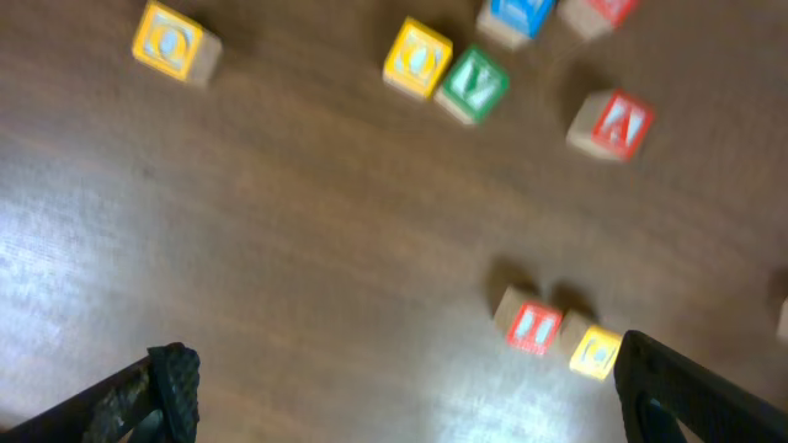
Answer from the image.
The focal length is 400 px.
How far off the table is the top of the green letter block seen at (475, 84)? 0.031 m.
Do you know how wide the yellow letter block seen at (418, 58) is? 0.031 m.
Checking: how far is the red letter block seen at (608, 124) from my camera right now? 0.239 m.
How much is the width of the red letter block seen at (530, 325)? 0.041 m.
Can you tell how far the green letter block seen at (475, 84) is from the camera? 0.230 m.
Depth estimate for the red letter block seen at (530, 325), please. 0.263 m.
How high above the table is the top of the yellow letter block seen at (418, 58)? 0.031 m.
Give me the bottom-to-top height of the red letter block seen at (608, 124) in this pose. 0.030 m.
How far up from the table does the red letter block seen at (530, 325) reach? 0.031 m.
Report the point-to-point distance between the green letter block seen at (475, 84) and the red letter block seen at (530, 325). 0.157 m.
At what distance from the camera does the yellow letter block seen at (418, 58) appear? 0.225 m.
